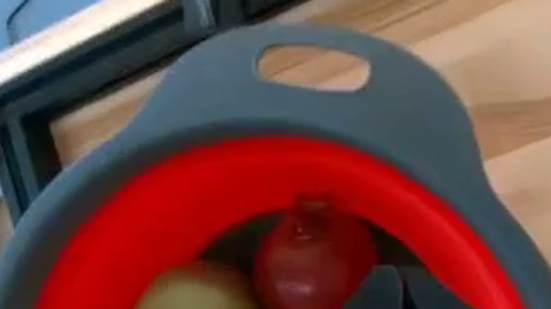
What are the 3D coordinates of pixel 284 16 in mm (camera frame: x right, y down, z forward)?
(5, -62, 260)

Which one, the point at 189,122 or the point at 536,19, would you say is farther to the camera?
the point at 536,19

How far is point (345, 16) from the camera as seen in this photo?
0.817 feet

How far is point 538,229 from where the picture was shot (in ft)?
0.690

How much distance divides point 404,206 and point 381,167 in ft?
0.054

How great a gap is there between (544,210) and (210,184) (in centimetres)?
13.1

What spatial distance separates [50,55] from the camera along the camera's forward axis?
282mm

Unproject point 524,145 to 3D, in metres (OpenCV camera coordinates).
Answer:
(0.101, -0.004, 0.216)

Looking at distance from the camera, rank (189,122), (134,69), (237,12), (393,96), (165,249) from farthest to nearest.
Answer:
(134,69) > (237,12) > (165,249) > (189,122) > (393,96)

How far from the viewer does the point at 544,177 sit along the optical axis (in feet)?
0.695

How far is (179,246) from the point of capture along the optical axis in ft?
0.712

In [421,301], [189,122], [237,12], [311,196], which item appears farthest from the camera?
[237,12]

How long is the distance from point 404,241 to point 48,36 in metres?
0.203

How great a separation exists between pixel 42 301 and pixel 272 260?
3.23 inches

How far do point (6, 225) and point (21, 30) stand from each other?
1.376 meters

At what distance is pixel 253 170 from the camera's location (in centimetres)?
19.4

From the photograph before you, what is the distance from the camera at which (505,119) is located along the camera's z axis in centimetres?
22.0

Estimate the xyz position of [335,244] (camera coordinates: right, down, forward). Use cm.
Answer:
(2.1, 3.2, 19.3)

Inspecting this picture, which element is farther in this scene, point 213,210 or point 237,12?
point 237,12

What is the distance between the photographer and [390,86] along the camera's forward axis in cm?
15.5

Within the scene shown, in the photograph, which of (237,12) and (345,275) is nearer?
(345,275)

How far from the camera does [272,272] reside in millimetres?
199
